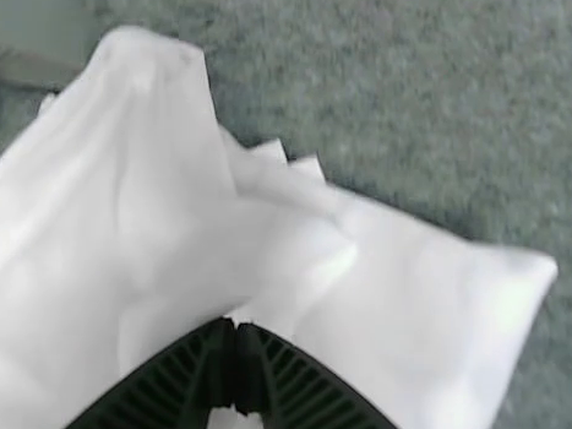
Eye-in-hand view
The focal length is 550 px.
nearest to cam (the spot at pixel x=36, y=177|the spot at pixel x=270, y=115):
the spot at pixel x=36, y=177
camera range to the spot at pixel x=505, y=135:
0.195 m
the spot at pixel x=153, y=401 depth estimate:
0.100 m
